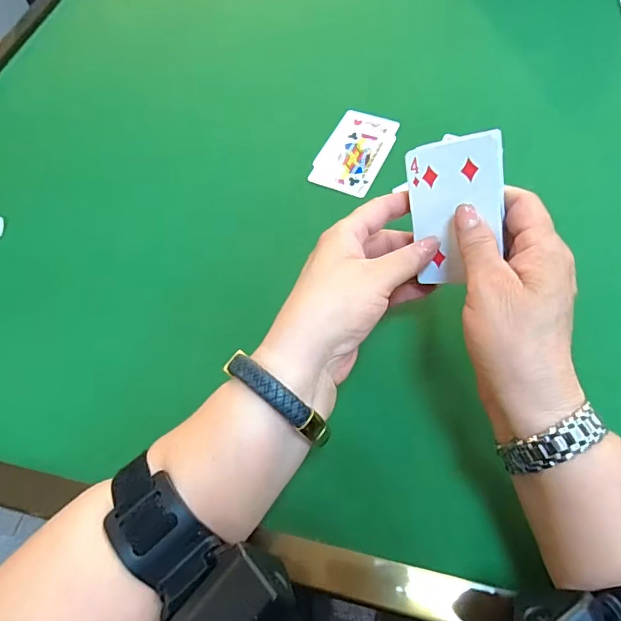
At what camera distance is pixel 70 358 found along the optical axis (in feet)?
1.547

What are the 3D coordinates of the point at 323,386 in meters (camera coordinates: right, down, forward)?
(0.007, 0.043, 0.260)

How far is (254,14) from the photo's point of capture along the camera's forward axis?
1.966 ft

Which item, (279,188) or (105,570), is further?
(279,188)

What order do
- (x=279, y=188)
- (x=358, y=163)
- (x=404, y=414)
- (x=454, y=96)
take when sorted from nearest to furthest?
(x=404, y=414), (x=358, y=163), (x=454, y=96), (x=279, y=188)

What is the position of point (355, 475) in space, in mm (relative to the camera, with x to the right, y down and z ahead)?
(31, 113, 316)

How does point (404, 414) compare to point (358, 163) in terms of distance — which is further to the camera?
point (358, 163)

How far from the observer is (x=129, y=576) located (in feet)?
0.676

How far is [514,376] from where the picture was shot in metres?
0.227

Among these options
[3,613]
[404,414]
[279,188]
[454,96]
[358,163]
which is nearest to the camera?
[3,613]

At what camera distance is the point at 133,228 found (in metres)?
0.531

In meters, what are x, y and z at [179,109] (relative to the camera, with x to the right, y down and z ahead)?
(-0.162, -0.249, 0.568)

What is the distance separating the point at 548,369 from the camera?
22.3 cm

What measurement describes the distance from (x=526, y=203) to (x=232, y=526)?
24.0 centimetres

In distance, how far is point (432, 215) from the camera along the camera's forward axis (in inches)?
11.75

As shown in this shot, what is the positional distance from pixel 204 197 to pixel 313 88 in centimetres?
19.5

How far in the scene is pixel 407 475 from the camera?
309 mm

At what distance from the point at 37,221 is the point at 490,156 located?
16.70 inches

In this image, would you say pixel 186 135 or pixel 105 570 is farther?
pixel 186 135

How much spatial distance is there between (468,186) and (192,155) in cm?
39.8

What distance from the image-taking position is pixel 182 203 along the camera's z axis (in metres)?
0.564

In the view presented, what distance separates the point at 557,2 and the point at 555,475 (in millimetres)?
544

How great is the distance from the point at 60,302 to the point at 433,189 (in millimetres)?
383
